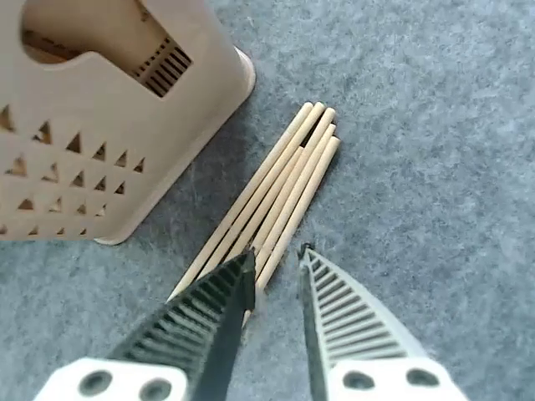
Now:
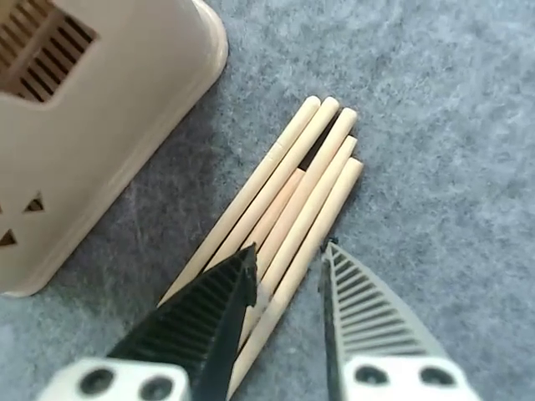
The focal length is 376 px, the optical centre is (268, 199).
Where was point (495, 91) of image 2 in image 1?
[419, 95]
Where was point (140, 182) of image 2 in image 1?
[197, 162]
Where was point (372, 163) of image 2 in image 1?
[346, 140]
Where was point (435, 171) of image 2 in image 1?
[386, 144]
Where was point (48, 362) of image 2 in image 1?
[129, 290]
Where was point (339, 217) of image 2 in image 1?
[326, 175]
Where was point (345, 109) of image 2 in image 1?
[328, 108]
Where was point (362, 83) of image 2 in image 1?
[338, 94]
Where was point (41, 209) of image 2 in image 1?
[141, 172]
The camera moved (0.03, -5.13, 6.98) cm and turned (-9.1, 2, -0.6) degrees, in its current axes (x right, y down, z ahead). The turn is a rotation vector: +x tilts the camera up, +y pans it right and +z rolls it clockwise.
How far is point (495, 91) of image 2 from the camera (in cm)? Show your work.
Match in image 1: (419, 95)
Lens distortion: small
Corrected for the turn = (419, 95) rotated by (9.1, -2, 0.6) degrees = (414, 31)
Shift in x = 414 - 495 = -81 px
Pixels from centre = 414 - 268 = 146 px
Depth = (focal length * move right - pixels from centre * move ahead) / shift = (376 * 0.03 - 146 * 6.98) / (-81) = (11.28 - 1019.08) / (-81) = -1007.8 / (-81) = 12.4 cm
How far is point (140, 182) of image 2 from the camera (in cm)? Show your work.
Match in image 1: (197, 162)
Lens distortion: small
Corrected for the turn = (197, 162) rotated by (9.1, -2, 0.6) degrees = (182, 99)
Shift in y = 99 - 182 = -83 px
Pixels from centre = 99 - 199 = -100 px
Depth = (focal length * move down - pixels from centre * move ahead) / shift = (376 * (-5.13) - (-100) * 6.98) / (-83) = (-1928.88 - (-698)) / (-83) = -1230.88 / (-83) = 14.8 cm
